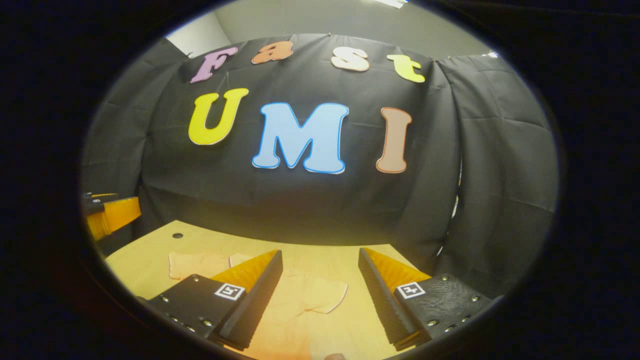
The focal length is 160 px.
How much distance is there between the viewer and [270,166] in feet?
1.912

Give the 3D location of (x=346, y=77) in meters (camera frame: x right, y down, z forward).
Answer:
(0.109, -0.528, 0.538)

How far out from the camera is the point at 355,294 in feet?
1.158

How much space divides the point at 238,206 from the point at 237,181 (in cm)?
11.6

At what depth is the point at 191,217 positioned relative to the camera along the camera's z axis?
575 millimetres

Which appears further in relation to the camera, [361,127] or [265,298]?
[361,127]

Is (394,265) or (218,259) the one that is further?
(218,259)

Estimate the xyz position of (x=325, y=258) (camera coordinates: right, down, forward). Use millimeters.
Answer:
(18, 321, 553)

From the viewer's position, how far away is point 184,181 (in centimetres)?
55.0

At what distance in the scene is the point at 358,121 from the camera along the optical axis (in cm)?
56.3

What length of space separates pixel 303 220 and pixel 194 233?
0.519m

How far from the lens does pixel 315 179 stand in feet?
1.962

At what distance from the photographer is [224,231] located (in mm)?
605

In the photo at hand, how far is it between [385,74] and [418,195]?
658 mm

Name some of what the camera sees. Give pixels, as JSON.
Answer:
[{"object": "shirt", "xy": [295, 320]}]

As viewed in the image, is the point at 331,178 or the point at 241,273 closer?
the point at 241,273

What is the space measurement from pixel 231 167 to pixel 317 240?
50.3cm

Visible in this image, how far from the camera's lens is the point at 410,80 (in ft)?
1.723
